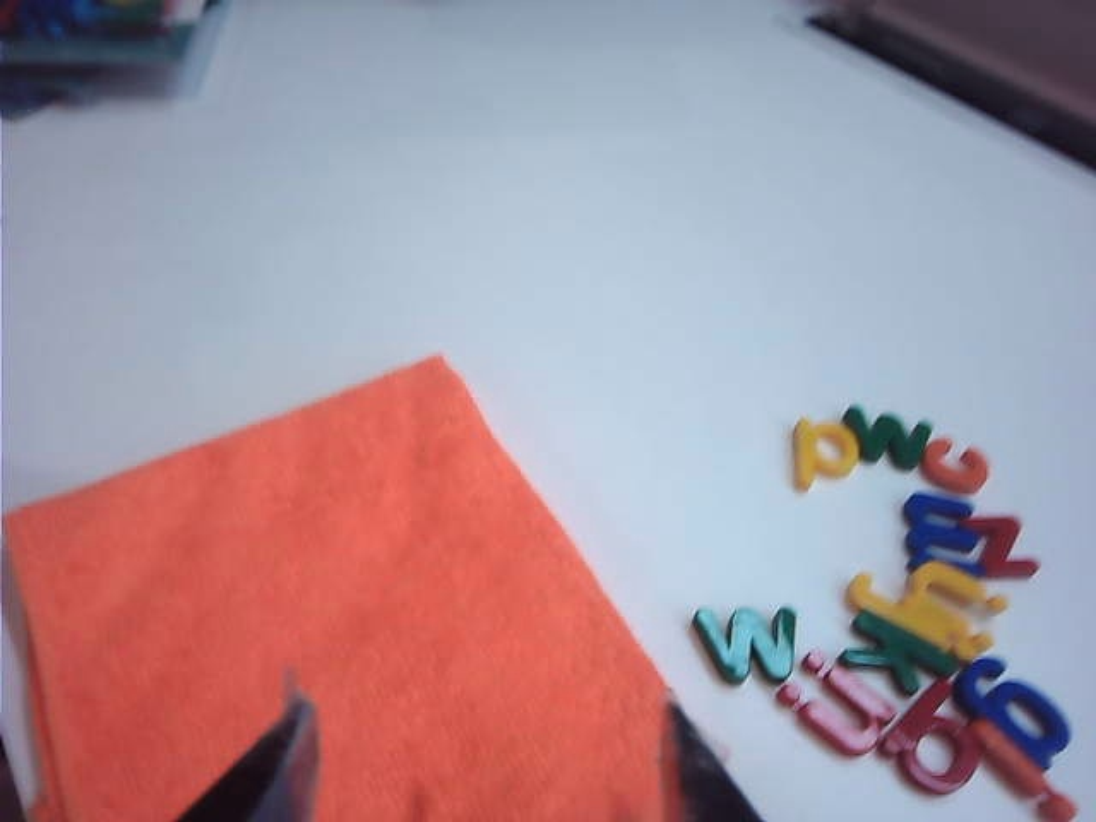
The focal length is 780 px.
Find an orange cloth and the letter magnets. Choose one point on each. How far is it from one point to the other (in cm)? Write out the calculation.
Orange cloth: at (327, 636), depth ≈ 22.9 cm
Letter magnets: at (908, 600), depth ≈ 25.5 cm
Difference across the image ≈ 18.2 cm
Depth difference = 25.5 - 22.9 = 2.6 cm
Distance = √(difference across the image² + depth difference²) = √(18.2² + 2.6²) = 18.4 cm
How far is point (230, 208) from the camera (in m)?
0.384
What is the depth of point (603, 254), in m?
0.375
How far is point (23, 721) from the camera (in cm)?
22.0
